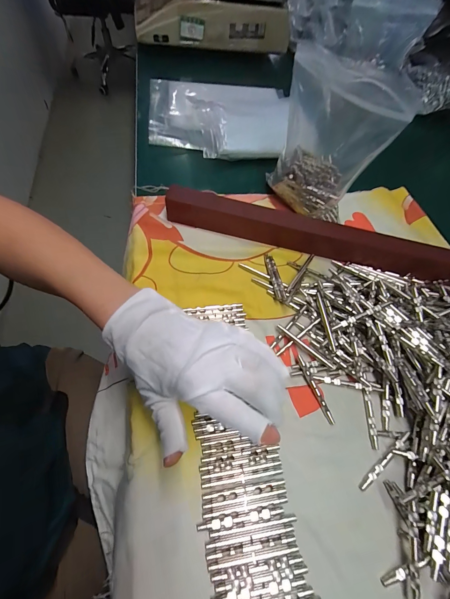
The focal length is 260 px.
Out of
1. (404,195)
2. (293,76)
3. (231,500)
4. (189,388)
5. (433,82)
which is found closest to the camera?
(189,388)

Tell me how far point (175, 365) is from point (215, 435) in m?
0.088

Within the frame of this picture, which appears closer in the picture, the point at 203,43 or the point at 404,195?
the point at 404,195

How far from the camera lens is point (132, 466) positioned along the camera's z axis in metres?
0.220

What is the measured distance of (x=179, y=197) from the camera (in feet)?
1.044

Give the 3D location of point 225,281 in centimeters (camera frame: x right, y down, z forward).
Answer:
(0.1, -2.2, 31.2)

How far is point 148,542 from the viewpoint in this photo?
19.7 centimetres

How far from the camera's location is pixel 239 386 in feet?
0.603

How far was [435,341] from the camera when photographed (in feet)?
0.849

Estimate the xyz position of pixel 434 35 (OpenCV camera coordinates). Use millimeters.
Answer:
(432, -545, 544)

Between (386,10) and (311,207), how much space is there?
349 mm

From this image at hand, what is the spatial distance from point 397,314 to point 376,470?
14.9cm

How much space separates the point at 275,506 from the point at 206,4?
0.795 meters

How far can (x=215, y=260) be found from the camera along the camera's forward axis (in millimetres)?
325

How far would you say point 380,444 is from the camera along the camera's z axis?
242 mm

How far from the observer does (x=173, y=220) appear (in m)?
0.351

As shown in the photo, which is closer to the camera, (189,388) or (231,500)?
(189,388)

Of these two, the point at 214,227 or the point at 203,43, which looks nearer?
the point at 214,227

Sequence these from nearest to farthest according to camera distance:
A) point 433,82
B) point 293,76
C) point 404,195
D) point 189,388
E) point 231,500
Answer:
1. point 189,388
2. point 231,500
3. point 293,76
4. point 404,195
5. point 433,82

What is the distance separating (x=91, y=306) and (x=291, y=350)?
0.644ft

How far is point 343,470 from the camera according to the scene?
230 mm

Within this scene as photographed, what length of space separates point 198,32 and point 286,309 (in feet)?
2.023

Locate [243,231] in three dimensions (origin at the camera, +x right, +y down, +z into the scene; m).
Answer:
(0.023, -0.088, 0.343)
